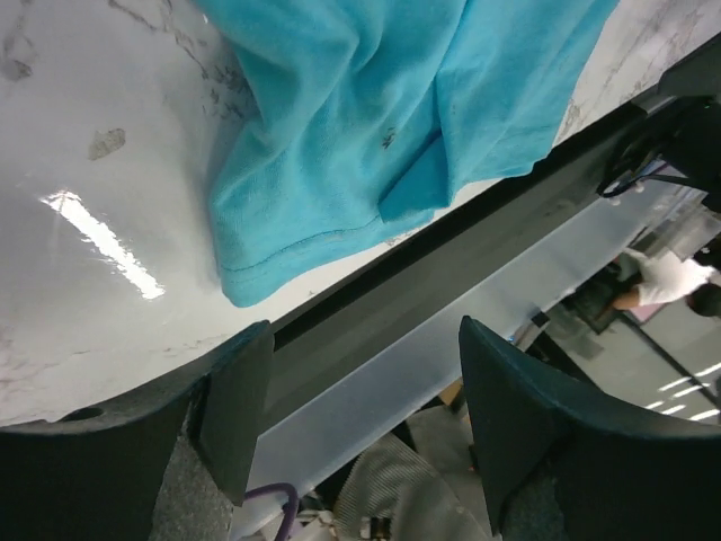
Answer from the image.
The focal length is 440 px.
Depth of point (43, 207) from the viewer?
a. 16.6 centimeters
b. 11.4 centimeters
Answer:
b
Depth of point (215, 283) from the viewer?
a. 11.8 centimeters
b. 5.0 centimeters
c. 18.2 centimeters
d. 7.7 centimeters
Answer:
c
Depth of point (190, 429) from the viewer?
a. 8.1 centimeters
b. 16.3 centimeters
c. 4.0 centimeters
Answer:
a
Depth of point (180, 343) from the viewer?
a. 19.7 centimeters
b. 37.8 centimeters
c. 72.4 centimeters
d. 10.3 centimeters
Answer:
a
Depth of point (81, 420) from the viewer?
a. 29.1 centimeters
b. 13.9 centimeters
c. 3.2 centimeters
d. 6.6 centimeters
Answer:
d
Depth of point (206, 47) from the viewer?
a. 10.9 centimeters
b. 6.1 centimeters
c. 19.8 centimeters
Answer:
a
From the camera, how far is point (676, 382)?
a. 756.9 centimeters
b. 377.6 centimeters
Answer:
b
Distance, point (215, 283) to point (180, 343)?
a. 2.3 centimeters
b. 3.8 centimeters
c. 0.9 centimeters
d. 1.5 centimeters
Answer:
b
